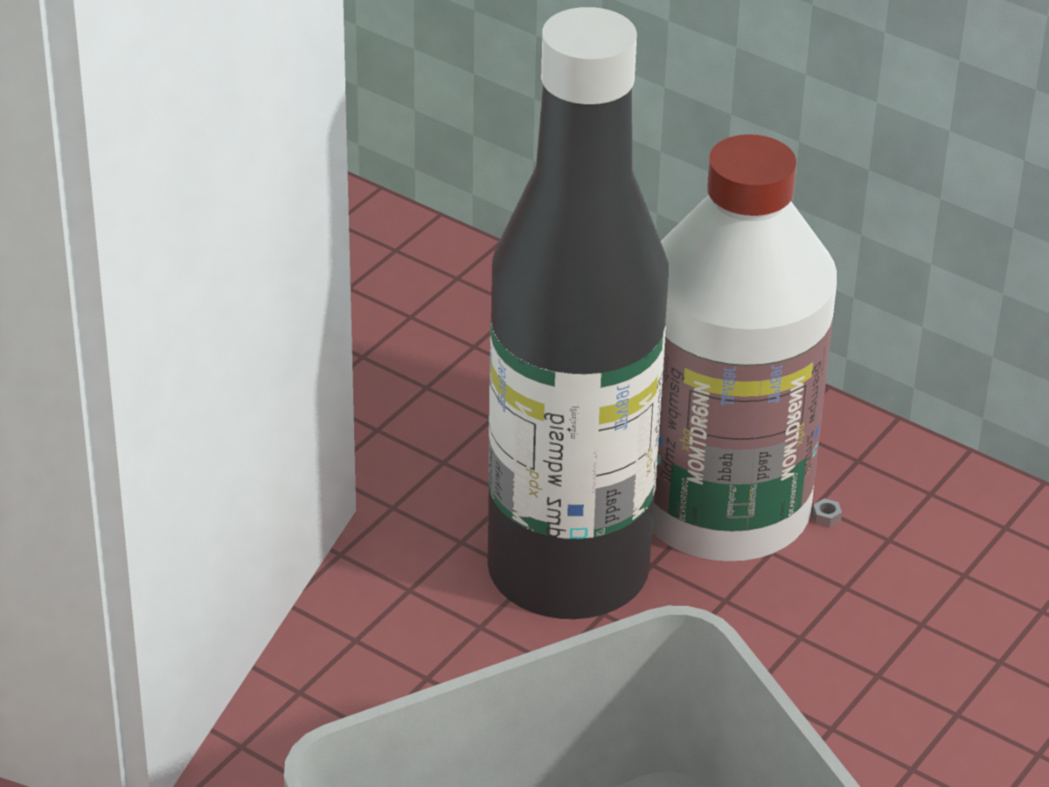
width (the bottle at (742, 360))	5.9 cm
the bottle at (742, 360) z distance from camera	100.3 cm
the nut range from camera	108.5 cm
